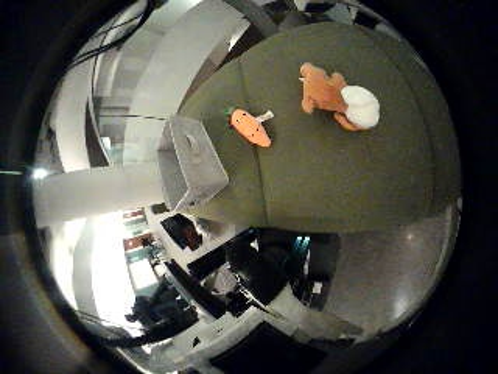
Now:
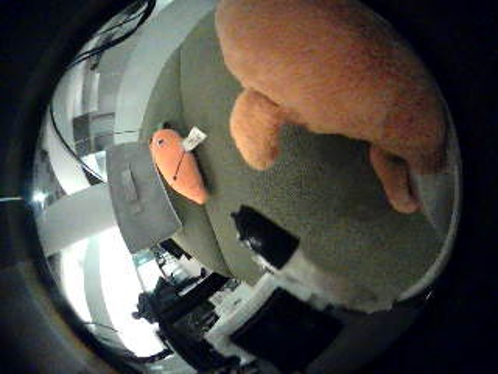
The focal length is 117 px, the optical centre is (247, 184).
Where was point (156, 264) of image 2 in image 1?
[148, 263]
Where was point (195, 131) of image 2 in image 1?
[268, 112]
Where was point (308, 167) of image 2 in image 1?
[318, 127]
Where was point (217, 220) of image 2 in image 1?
[268, 163]
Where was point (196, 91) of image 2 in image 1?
[264, 95]
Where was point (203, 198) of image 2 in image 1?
[269, 143]
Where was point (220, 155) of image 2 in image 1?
[279, 125]
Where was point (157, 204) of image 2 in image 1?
[212, 162]
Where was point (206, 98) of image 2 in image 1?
[271, 100]
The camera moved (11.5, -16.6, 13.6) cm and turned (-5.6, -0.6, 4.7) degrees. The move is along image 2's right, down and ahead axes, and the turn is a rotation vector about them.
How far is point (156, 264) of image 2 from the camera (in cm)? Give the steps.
In image 1: (148, 263)
Lens distortion: too large to triangulate
Depth ≈ 386.9 cm
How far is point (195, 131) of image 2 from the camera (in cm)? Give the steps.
In image 1: (268, 112)
Lens distortion: too large to triangulate
Depth ≈ 13.7 cm
